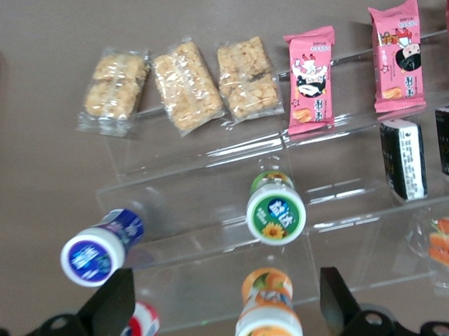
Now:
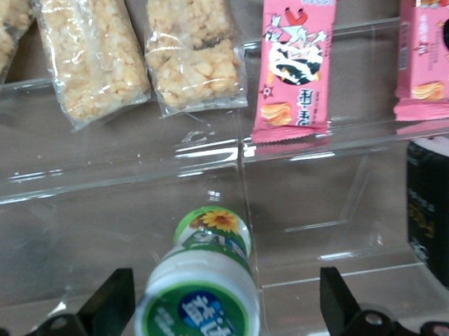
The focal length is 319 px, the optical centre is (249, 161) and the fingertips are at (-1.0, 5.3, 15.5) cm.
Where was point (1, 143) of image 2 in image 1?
[130, 150]
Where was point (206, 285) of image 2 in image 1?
[280, 196]
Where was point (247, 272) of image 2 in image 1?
[297, 193]
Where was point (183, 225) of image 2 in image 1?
[256, 182]
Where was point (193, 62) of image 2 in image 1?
[250, 89]
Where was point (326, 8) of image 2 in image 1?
[326, 52]
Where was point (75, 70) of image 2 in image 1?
[178, 101]
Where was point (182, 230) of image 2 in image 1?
[257, 183]
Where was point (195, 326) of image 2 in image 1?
[275, 217]
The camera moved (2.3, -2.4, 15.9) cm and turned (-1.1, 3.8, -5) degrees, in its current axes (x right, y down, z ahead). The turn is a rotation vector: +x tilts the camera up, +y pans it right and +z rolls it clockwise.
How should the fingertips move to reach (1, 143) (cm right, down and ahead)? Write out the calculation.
Same point in image 1: (130, 150)
Lens distortion: small
Corrected for the turn = (130, 150) rotated by (1.1, -3.8, 5) degrees = (107, 132)
Parallax in x = 107 - 1 = 106 px
Pixels from centre = 107 - 249 = -142 px
Depth = (focal length × move right - pixels from centre × move ahead) / parallax = (319 × 2.3 - (-142) × 15.9) / 106 = (733.7 - (-2257.8)) / 106 = 2991.5 / 106 = 28.2 cm
Right of the camera ≈ -22.3 cm
Down from the camera ≈ -1.6 cm
From the fingertips = (right, down, depth) - fingertips = (-22.3, -1.6, 28.2) - (-1.0, 5.3, 15.5) = (-21.3, -6.9, 12.7) cm
Is that point where the fingertips would close? no
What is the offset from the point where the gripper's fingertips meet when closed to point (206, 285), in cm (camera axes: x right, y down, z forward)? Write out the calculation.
Same point in image 1: (280, 196)
Lens distortion: small
Corrected for the turn = (280, 196) rotated by (1.1, -3.8, 5) degrees = (256, 191)
Parallax in y = 191 - 285 = -94 px
Pixels from centre = 191 - 161 = 30 px
Depth = (focal length × move down - pixels from centre × move ahead) / parallax = (319 × (-2.4) - 30 × 15.9) / (-94) = (-765.6 - 477) / (-94) = -1242.6 / (-94) = 13.2 cm
Right of the camera = (x - centre x) × depth / focal length = (206 - 249) × 13.2 / 319 = -1.8 cm
Down from the camera = (y - centre y) × depth / focal length = (285 - 161) × 13.2 / 319 = 5.1 cm
From the fingertips = (right, down, depth) - fingertips = (-1.8, 5.1, 13.2) - (-1.0, 5.3, 15.5) = (-0.8, -0.2, -2.3) cm
Is that point where the fingertips would close? yes
